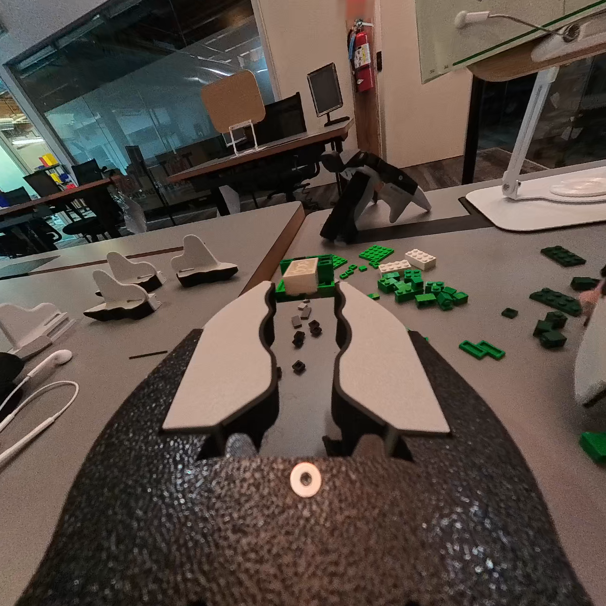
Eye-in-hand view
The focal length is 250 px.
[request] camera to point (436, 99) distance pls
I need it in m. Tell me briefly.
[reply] The depth of point (436, 99) is 2.85 m.
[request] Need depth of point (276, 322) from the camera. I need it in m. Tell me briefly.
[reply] The depth of point (276, 322) is 0.27 m.
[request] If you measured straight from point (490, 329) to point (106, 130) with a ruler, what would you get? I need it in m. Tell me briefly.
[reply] The 3D distance between point (490, 329) and point (106, 130) comes to 5.55 m.
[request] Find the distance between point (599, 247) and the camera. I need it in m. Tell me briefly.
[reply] The camera sees point (599, 247) at a depth of 0.24 m.
